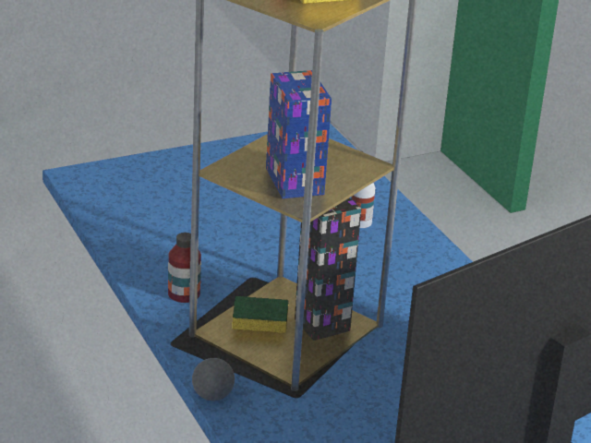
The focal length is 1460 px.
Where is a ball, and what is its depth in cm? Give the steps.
Pixel: (213, 379)
Edges: (192, 379), (234, 379)
Apparent size = 234 - 192 = 42 px
True size ~ 6.4 cm
Distance = focal length * true size / apparent size = 1460 * 6.4 / 42 = 222.5 cm
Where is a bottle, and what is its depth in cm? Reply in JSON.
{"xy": [182, 269], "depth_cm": 247.2}
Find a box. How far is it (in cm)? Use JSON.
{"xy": [331, 270], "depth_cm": 236.3}
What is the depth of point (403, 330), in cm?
247.1
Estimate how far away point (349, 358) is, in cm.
239.6
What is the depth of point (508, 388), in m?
1.98
